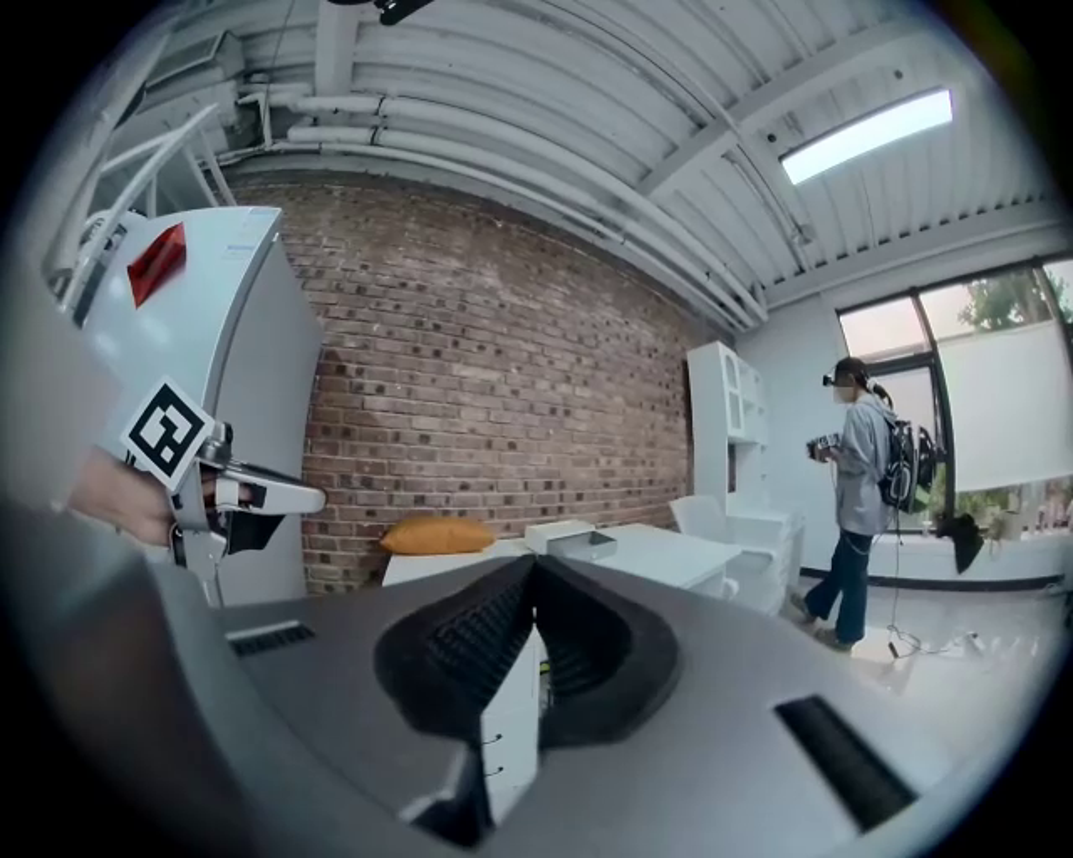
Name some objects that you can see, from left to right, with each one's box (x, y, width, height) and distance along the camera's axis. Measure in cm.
- orange pillow: [381, 516, 114, 39]; 73.8 cm
- white box: [525, 519, 70, 36]; 87.2 cm
- white cabinet: [687, 344, 81, 159]; 151.1 cm

